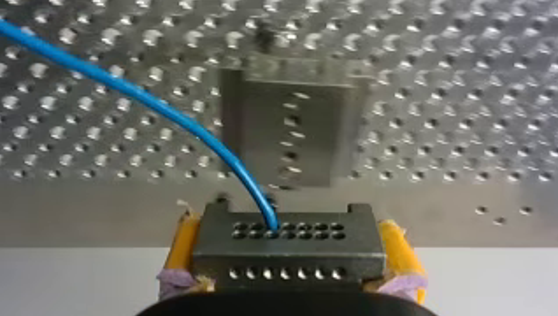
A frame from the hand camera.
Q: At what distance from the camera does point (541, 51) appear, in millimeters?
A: 270 millimeters.
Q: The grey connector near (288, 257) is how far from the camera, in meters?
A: About 0.111 meters.
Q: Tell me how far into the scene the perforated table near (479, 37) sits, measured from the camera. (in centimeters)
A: Estimated at 26.3 centimeters.
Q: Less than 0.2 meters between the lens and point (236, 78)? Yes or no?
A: no
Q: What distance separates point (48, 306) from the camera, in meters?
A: Maybe 0.400 meters.
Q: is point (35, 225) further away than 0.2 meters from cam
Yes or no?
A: yes
